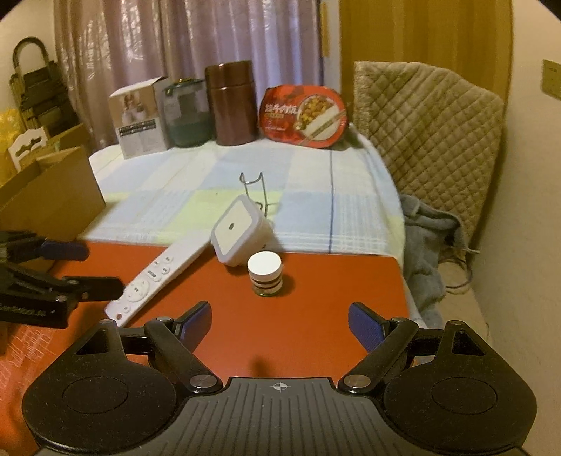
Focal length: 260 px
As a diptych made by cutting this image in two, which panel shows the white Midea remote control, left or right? Left.
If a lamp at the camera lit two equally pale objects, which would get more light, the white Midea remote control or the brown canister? The white Midea remote control.
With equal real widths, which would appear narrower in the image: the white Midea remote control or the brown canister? The brown canister.
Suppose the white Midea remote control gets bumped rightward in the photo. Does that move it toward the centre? Yes.
